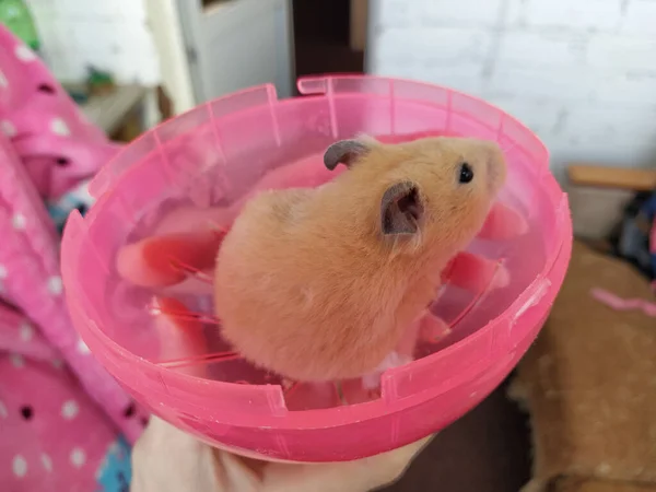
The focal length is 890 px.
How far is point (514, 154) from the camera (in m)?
0.33
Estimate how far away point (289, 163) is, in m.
0.36
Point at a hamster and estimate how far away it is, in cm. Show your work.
Pixel: (350, 255)
Edges: (232, 344), (494, 143)
Size in the image = sqrt((494 - 232)**2 + (344 - 143)**2) = 330 px
True size ~ 10.7 cm
Distance from the camera = focal length * true size / size in the image = 890 * 10.7 / 330 = 28.9 cm
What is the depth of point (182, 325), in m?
0.33
